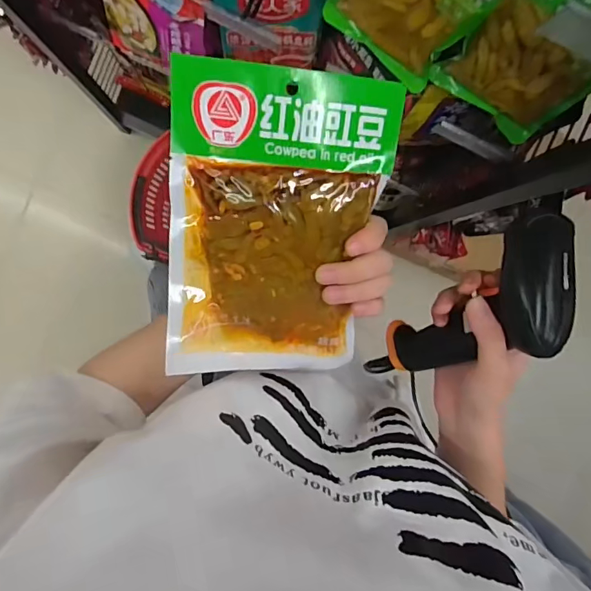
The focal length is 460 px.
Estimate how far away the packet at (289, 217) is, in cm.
30.9
